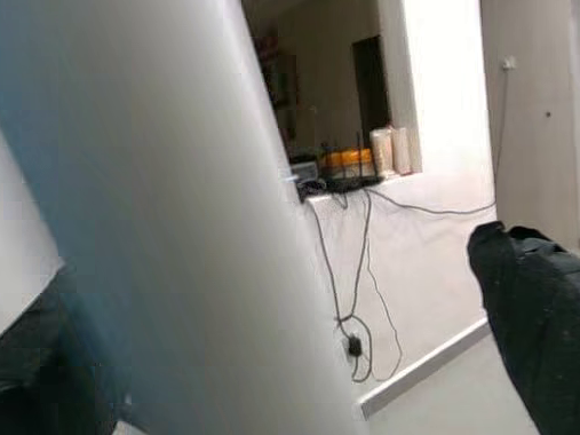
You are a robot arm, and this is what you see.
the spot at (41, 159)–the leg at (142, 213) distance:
0.5 inches
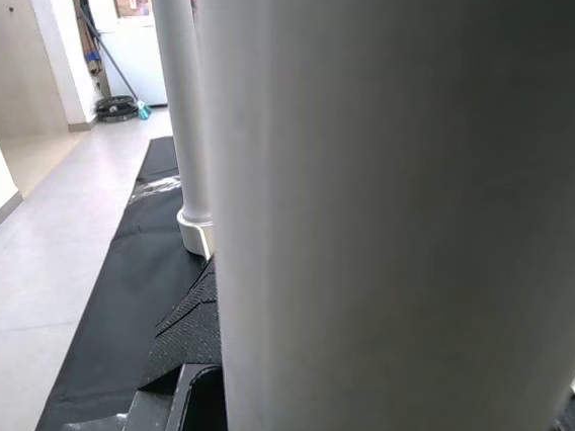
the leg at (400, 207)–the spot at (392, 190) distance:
0.1 inches
